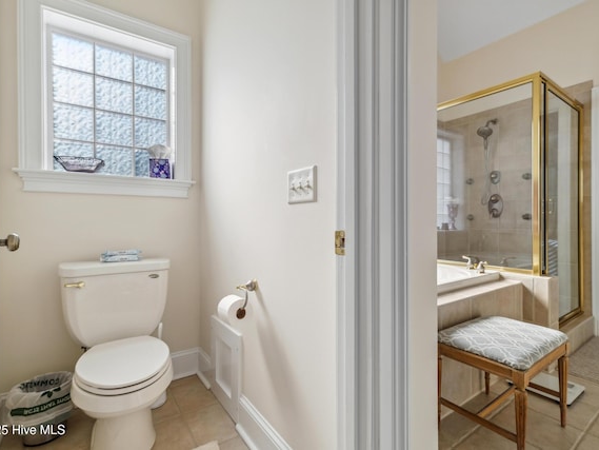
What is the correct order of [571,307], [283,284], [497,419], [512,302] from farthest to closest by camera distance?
[571,307], [512,302], [497,419], [283,284]

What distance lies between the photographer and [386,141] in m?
0.74

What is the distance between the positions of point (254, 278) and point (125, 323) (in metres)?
0.81

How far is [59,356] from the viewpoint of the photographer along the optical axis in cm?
165

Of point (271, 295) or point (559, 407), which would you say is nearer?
point (271, 295)

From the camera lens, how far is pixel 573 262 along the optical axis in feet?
8.13

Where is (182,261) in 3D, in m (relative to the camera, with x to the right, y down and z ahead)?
(-0.79, 0.25, 2.00)

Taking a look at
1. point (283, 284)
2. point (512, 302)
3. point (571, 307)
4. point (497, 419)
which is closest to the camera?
point (283, 284)

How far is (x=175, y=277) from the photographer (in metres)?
1.97

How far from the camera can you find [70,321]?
1498 mm

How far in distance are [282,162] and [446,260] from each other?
7.78ft

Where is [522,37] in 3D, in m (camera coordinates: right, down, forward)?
(2.16, -1.81, 2.78)

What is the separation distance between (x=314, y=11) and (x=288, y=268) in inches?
35.5

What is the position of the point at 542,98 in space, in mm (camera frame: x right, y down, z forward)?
(1878, -975, 2215)

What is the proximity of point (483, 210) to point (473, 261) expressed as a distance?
2.07ft

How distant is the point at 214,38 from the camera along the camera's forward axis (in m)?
1.82

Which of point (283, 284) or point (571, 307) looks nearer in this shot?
point (283, 284)

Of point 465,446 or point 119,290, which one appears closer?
point 465,446

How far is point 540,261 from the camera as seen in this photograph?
215 centimetres

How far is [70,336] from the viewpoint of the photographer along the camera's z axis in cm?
167

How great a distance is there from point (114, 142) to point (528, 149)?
10.1ft

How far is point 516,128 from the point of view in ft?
8.06

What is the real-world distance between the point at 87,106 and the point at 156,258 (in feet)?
3.37
